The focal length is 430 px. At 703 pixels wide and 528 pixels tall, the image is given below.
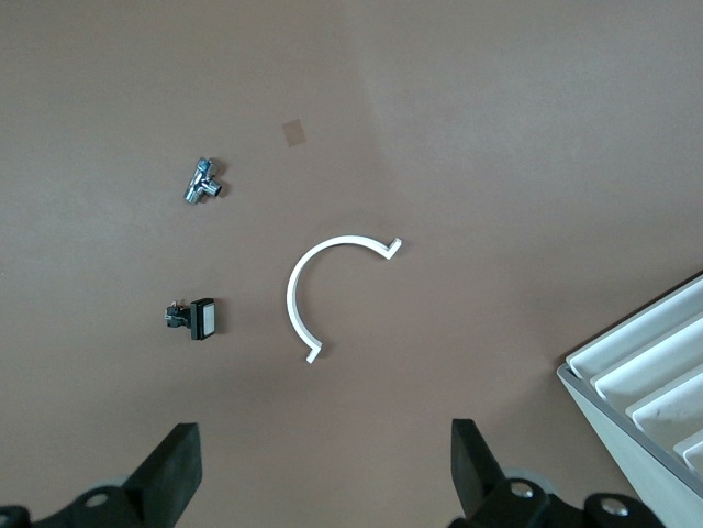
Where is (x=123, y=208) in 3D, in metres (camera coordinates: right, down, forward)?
(-0.303, -0.079, 0.553)

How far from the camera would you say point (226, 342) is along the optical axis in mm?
575

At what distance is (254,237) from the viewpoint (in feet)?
1.820

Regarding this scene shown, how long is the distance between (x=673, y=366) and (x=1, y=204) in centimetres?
84.7

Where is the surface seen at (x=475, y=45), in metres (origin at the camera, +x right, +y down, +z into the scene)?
(0.146, -0.272, 0.515)

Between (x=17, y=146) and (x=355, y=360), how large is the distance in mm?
521

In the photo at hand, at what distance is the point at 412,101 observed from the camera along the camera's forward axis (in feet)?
1.726

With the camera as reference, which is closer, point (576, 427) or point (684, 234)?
point (684, 234)

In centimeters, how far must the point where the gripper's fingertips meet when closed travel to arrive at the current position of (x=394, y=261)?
40.1

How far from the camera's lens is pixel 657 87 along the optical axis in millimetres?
516

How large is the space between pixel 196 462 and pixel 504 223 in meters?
0.483

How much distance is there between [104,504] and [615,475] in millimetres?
679

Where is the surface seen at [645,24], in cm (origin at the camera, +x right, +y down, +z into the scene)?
(34.8, -29.2, 50.7)

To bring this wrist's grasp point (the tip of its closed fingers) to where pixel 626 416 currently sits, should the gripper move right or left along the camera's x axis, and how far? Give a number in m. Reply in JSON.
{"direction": "right", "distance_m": 0.287}

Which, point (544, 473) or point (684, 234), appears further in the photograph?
point (544, 473)

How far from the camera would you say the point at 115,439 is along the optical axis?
0.598 m

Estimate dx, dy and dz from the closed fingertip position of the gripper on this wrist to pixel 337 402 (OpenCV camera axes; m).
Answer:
(-0.013, 0.120, 0.418)

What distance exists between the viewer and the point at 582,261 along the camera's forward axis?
1.794 feet

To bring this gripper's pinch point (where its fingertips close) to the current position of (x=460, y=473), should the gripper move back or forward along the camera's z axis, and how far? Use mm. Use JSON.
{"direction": "back", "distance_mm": 28}

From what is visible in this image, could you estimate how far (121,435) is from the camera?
597 mm

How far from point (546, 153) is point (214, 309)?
0.471 meters

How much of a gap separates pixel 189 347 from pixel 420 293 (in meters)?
0.320

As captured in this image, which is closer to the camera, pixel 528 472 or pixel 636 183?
pixel 636 183

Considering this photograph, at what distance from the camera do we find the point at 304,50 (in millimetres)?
521

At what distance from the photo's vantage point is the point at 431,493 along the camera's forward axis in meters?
0.596
